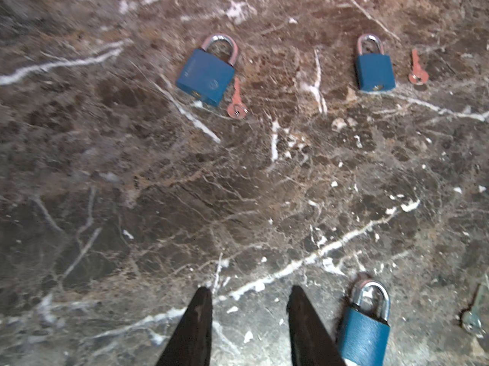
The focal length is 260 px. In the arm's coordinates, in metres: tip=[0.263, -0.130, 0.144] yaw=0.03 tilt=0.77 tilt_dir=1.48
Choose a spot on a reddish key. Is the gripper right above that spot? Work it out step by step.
Reddish key: at (236, 104)
Going straight down, the gripper lands at: (229, 265)
Gap right in the image ≈ 0.004 m
Gap up in the image ≈ 0.141 m
Image right, in the arm's axes = (cos(yaw), sin(yaw)) = (cos(0.03), sin(0.03)) = (1.000, 0.030)
Image up, in the arm's axes = (-sin(yaw), cos(yaw)) = (-0.030, 1.000)
Move = gap right × image right + gap up × image up = 0.004 × (1.000, 0.030) + 0.141 × (-0.030, 1.000) = (0.000, 0.141) m
Goal = tip + move = (0.263, -0.130) + (0.000, 0.141) = (0.263, 0.011) m
Length of the move = √(0.000² + 0.141²) = 0.141 m
Lined up (within 0.02 m)? 0.141 ≥ 0.02, so no
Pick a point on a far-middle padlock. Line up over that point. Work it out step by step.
Far-middle padlock: at (375, 72)
Going straight down, the gripper lands at: (229, 265)
Gap right in the image ≈ 0.149 m
Gap up in the image ≈ 0.178 m
Image right, in the arm's axes = (cos(yaw), sin(yaw)) = (cos(0.03), sin(0.03)) = (1.000, 0.030)
Image up, in the arm's axes = (-sin(yaw), cos(yaw)) = (-0.030, 1.000)
Move = gap right × image right + gap up × image up = 0.149 × (1.000, 0.030) + 0.178 × (-0.030, 1.000) = (0.144, 0.182) m
Goal = tip + move = (0.263, -0.130) + (0.144, 0.182) = (0.407, 0.052) m
Length of the move = √(0.144² + 0.182²) = 0.232 m
Lined up before the move (within 0.02 m)? 0.232 ≥ 0.02, so no
